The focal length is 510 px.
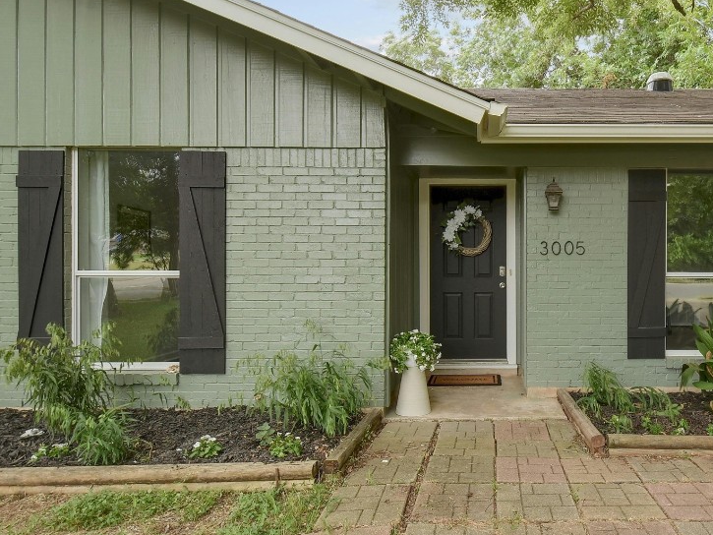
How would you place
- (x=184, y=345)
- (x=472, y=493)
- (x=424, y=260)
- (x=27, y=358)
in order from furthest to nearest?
1. (x=424, y=260)
2. (x=184, y=345)
3. (x=27, y=358)
4. (x=472, y=493)

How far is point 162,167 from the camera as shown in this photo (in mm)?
4347

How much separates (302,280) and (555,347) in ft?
7.25

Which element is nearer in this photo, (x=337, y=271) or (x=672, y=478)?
(x=672, y=478)

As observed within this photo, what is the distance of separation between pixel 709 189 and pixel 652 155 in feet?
2.08

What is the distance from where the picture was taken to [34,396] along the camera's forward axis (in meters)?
3.54

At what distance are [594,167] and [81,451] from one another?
422 centimetres

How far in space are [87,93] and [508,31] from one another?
56.3 ft

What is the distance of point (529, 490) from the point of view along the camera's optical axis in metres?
2.61

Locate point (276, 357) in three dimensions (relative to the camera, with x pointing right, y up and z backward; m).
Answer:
(-0.55, -0.65, -3.76)

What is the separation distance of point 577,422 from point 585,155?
7.30 ft

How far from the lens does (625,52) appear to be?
14.4 metres

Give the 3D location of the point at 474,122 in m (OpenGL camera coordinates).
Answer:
(0.88, 1.06, -3.64)

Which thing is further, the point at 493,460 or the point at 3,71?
the point at 3,71

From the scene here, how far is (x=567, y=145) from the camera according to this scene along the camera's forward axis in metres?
4.13

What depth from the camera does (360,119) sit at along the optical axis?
4.05 m

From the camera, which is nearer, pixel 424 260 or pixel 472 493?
pixel 472 493

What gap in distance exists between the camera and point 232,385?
419 cm

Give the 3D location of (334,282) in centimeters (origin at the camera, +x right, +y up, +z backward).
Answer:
(-15, -12, -409)

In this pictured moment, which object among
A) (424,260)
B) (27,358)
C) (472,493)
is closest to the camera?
(472,493)

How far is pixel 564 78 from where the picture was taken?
16230mm

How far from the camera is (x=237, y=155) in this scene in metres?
4.19

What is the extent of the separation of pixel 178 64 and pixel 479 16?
6.47 m
